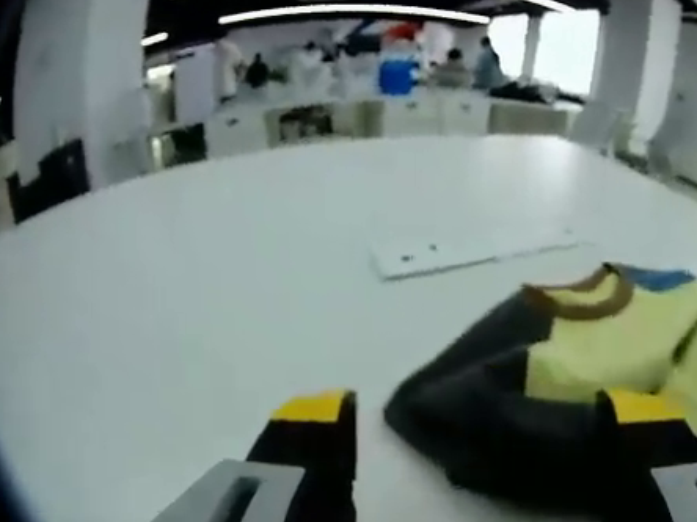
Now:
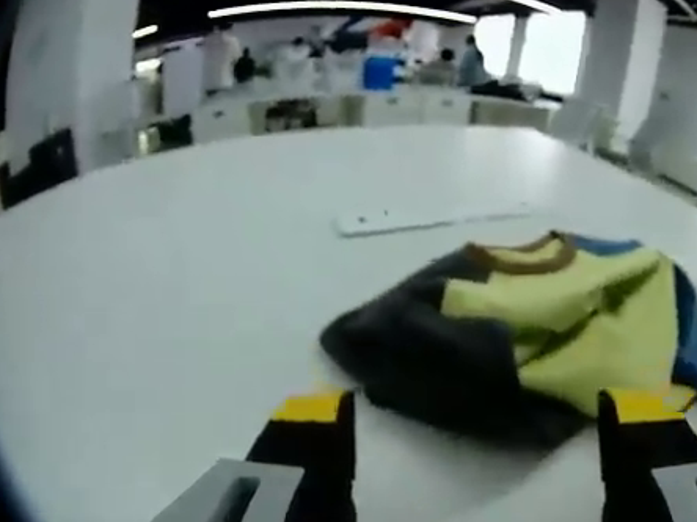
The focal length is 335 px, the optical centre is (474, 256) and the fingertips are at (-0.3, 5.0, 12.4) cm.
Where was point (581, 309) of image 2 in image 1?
[647, 361]
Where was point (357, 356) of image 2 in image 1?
[426, 434]
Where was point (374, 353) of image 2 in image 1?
[449, 434]
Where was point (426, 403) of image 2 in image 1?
[489, 474]
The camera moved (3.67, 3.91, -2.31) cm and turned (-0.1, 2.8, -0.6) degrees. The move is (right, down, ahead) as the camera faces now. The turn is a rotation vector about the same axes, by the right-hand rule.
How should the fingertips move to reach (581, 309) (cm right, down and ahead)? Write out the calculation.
Match in image 1: (647, 361)
Lens distortion: too large to triangulate
Depth by eye ≈ 20.1 cm
Right of the camera ≈ 6.7 cm
Down from the camera ≈ 3.4 cm
From the fingertips = (right, down, depth) - fingertips = (6.7, 3.4, 20.1) - (-0.3, 5.0, 12.4) = (7.0, -1.6, 7.7) cm
Would the fingertips close on that exact spot? no
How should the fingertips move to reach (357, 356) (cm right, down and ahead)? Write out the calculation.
Match in image 1: (426, 434)
Lens distortion: too large to triangulate
Depth by eye ≈ 19.0 cm
Right of the camera ≈ -7.2 cm
Down from the camera ≈ 6.2 cm
From the fingertips = (right, down, depth) - fingertips = (-7.2, 6.2, 19.0) - (-0.3, 5.0, 12.4) = (-6.9, 1.2, 6.6) cm
Would the fingertips close on that exact spot? no
